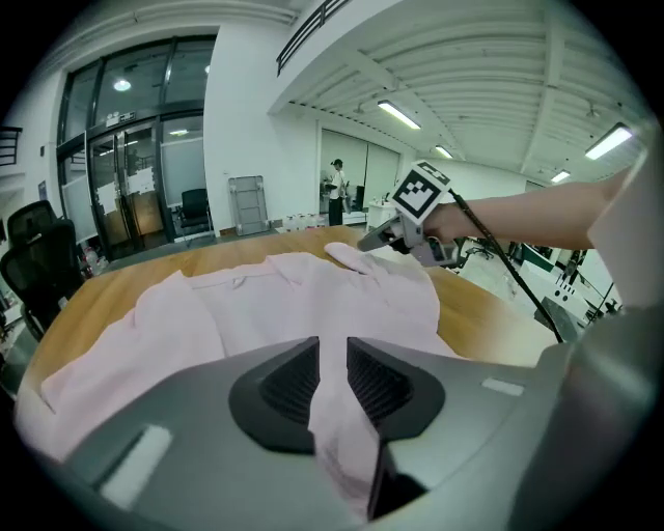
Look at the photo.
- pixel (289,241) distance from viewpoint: 464 millimetres
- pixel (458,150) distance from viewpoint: 3185 millimetres
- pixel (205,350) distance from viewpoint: 143 millimetres
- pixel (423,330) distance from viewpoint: 185 millimetres
